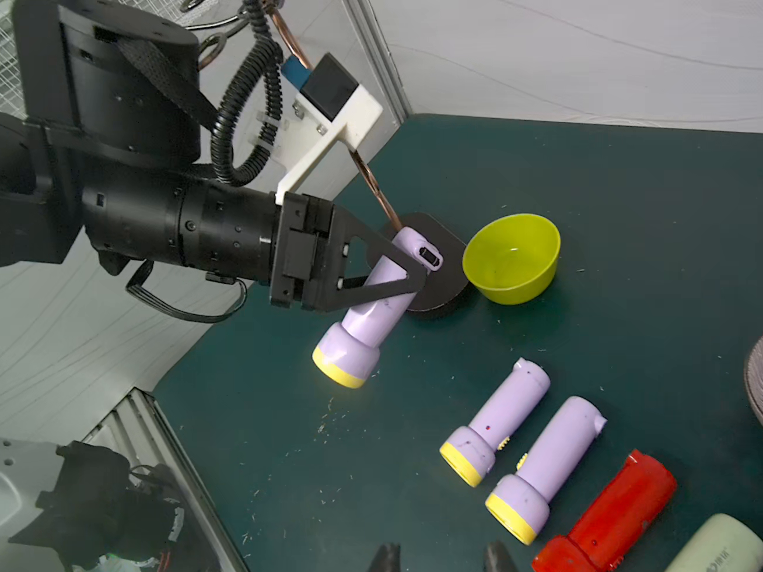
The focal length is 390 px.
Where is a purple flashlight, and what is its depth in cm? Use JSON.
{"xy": [520, 499], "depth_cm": 31.5}
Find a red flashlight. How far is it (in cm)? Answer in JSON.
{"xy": [574, 562], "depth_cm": 28.2}
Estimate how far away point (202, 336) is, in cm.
69.3
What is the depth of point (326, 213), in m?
0.253
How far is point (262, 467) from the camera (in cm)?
48.1
